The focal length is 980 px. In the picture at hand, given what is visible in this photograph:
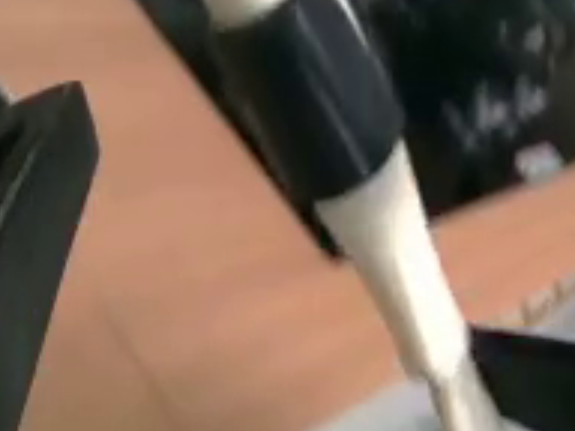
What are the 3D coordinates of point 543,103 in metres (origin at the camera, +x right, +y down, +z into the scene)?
(0.273, -0.120, 1.017)

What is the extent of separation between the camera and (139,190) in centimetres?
65.1

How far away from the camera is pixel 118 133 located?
0.673 metres

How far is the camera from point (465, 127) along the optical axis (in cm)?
92.0

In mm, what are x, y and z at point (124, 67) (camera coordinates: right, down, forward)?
(-117, -109, 724)

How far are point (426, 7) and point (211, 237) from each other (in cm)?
47.0

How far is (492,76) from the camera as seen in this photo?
0.976 metres

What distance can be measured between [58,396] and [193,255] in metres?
0.147

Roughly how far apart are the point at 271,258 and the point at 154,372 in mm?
144

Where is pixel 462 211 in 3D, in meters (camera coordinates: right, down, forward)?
(0.148, -0.004, 0.816)

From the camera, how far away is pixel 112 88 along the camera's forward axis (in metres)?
0.700

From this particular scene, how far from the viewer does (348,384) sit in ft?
2.118

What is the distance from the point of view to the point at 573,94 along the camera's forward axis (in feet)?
3.508

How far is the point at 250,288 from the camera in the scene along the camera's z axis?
0.651 m

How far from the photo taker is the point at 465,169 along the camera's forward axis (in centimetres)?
86.2
